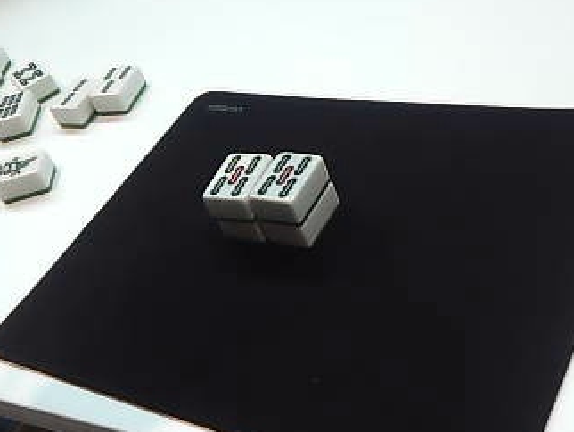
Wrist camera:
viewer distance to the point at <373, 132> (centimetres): 58.0
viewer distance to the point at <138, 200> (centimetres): 61.2
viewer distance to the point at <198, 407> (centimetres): 44.7
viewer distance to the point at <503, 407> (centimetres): 38.5
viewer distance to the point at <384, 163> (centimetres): 55.1
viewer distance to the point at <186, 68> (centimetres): 74.7
